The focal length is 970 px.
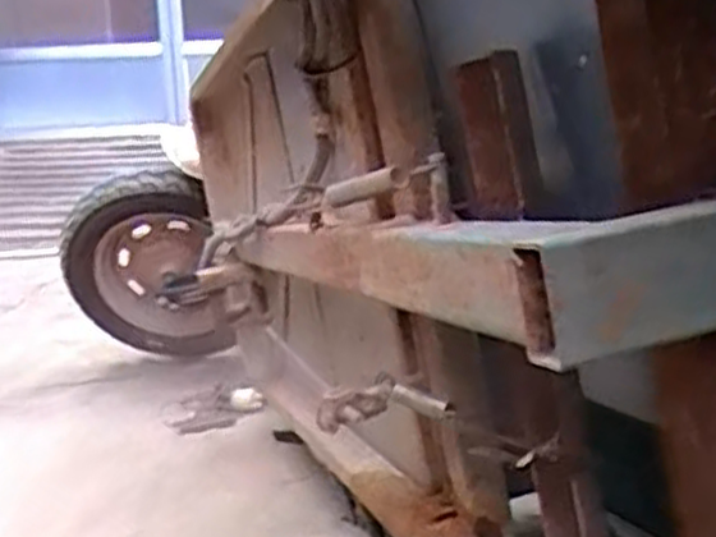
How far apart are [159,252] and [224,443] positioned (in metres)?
0.44

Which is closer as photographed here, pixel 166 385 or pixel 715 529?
pixel 715 529

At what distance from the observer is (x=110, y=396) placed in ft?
5.48

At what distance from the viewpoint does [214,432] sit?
145.0 cm

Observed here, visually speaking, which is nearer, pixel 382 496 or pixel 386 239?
pixel 386 239

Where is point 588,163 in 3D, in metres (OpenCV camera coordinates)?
(0.122, -0.056, 0.509)

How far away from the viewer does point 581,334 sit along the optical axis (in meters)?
0.37

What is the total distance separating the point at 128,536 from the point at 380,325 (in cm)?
48.0

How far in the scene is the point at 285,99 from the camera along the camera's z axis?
0.99m

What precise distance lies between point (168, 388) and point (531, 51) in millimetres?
1227

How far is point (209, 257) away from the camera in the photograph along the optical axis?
131.5cm

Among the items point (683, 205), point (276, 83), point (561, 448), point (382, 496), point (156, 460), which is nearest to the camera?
point (683, 205)

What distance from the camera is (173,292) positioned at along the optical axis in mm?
1681

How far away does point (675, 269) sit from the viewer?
0.37m

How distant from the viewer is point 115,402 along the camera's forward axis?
5.389ft

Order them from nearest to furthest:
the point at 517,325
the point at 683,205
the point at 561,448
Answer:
the point at 683,205, the point at 517,325, the point at 561,448

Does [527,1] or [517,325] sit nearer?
[517,325]

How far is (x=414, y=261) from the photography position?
54.9 centimetres

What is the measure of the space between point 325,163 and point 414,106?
21.3cm

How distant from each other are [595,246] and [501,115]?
0.14 m

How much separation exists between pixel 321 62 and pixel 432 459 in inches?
12.75

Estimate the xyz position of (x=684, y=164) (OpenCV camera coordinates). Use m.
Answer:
(0.143, -0.046, 0.421)

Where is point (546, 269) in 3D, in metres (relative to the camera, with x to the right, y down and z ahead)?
(0.072, 0.000, 0.367)
